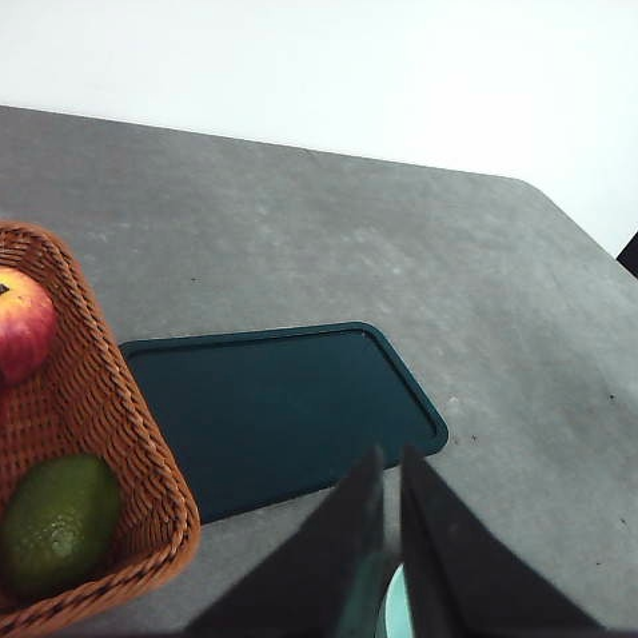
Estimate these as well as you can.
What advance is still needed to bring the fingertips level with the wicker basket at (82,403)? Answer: Looking down the gripper's axis, the fingertips are behind the wicker basket by 0.248 meters.
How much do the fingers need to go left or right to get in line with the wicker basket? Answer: Relative to the jaws, the side-to-side position of the wicker basket is 0.204 meters to the left.
